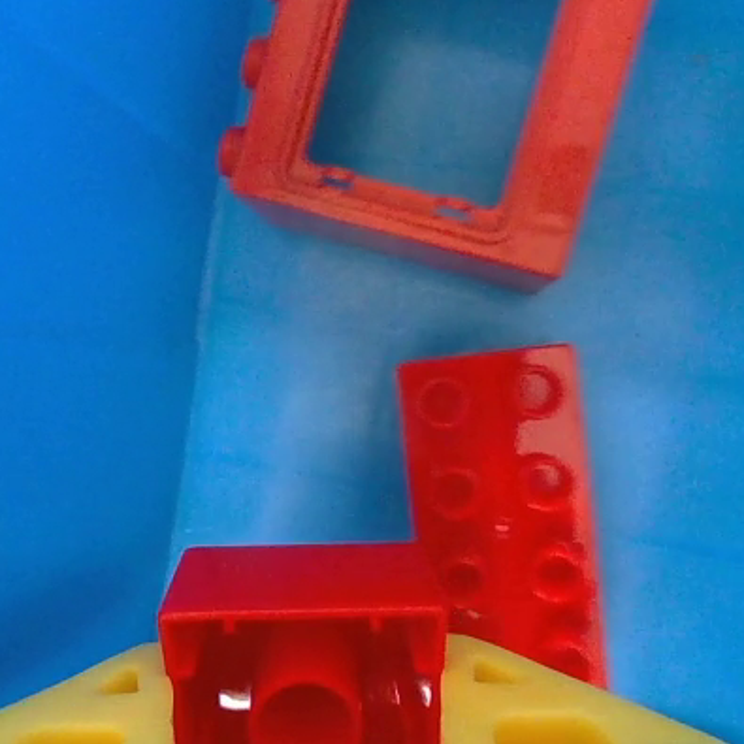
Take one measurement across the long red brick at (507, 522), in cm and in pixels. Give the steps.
Physical span ≈ 3.0 cm
Edge pixels: (415, 531), (590, 514)
Span in pixels = √((590 − 415)² + (531 − 514)²) = 176 px
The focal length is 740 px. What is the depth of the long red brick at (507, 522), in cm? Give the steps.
Depth = focal length × physical span ÷ span in pixels = 740 × 3.0 ÷ 176 = 12.6 cm
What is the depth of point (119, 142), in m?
0.11
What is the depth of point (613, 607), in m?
0.15
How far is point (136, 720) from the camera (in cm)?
7.1
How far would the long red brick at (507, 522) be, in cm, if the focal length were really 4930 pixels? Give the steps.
Depth = focal length × physical span ÷ span in pixels = 4930 × 3.0 ÷ 176 = 84.0 cm
